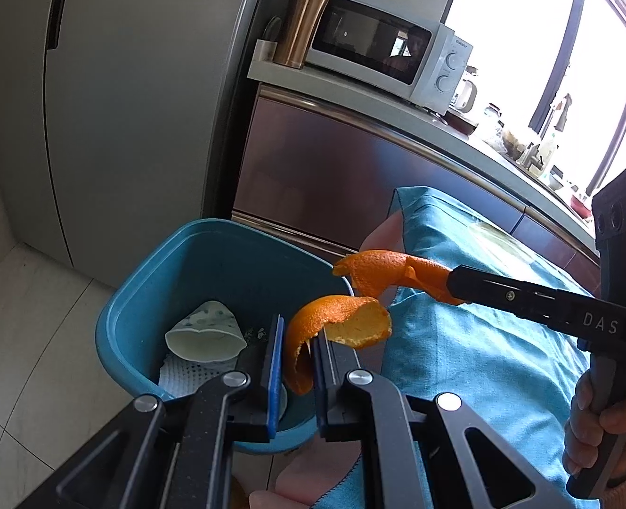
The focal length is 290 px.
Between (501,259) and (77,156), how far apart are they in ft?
3.04

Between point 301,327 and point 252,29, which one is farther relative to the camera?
point 252,29

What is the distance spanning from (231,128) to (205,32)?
0.23 m

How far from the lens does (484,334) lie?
22.3 cm

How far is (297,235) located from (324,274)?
457 mm

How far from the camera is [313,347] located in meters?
0.10

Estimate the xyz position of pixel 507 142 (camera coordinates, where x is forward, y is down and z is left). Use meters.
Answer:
(0.948, -0.457, -0.821)

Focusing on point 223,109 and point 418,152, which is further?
point 418,152

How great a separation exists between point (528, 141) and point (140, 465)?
1.41 m

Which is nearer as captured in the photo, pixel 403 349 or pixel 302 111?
pixel 403 349

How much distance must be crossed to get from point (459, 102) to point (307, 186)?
27.58 inches

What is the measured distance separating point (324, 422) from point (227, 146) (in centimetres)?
63.4

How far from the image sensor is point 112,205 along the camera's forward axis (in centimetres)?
62.2

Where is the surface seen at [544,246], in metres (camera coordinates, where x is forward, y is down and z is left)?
(0.682, -0.021, -0.714)

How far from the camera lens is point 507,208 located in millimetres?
631

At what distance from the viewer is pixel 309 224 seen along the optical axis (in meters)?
0.73

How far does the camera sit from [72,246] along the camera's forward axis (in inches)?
29.08

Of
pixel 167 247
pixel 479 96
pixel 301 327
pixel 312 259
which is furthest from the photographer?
pixel 479 96

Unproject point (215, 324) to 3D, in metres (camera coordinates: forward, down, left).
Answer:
(0.316, 0.082, 0.112)

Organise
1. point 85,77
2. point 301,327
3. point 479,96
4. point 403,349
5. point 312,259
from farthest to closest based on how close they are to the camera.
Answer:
point 479,96 > point 85,77 > point 312,259 > point 403,349 > point 301,327

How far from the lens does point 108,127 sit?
1.585 ft

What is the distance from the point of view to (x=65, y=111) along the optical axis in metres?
0.45

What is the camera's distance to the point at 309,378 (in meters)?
0.11
